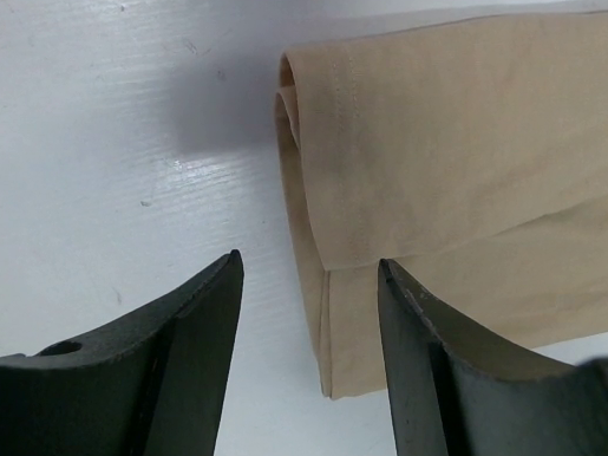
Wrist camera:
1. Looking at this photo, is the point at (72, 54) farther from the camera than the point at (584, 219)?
no
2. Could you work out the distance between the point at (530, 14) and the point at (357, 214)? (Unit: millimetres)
approx 115 millimetres
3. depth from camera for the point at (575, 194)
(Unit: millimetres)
218 millimetres, roughly.
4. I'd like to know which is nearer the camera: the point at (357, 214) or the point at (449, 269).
Closer: the point at (357, 214)
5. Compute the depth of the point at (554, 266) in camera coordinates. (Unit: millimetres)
Roughly 266 millimetres.
